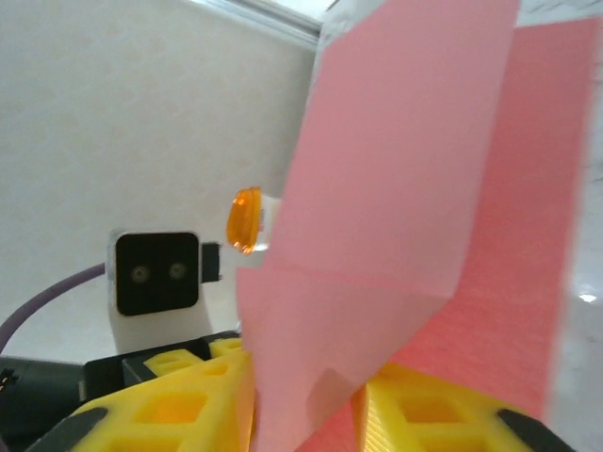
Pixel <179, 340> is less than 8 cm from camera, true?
nope
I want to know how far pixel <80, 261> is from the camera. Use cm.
Roughly 64.3 cm.
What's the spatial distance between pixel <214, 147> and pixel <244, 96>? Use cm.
~11.5 cm
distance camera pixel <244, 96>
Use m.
I'd say 0.712 m.
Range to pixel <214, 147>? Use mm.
I'd estimate 703 mm.
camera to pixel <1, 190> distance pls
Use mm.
Roughly 585 mm from the viewpoint.
